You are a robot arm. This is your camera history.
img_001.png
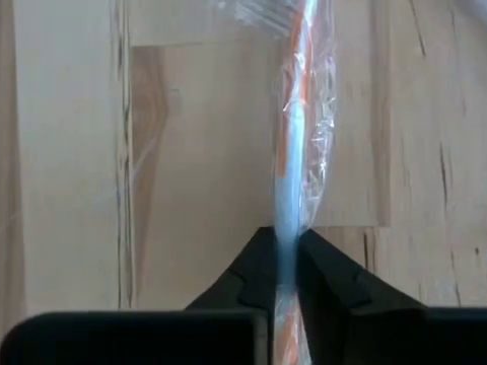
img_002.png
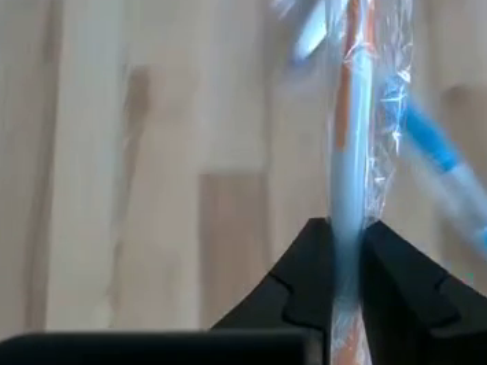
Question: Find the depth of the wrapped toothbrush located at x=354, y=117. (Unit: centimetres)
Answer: About 9 cm.

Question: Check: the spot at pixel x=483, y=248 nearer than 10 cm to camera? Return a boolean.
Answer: False

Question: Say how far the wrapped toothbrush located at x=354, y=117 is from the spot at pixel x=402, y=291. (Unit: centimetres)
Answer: About 4 cm.

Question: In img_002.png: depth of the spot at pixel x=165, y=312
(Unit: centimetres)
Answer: About 26 cm.

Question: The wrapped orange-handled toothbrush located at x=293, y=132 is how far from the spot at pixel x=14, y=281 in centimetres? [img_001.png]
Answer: About 10 cm.

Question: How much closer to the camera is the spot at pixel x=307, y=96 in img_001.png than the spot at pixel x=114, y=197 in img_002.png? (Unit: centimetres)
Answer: 18 cm.

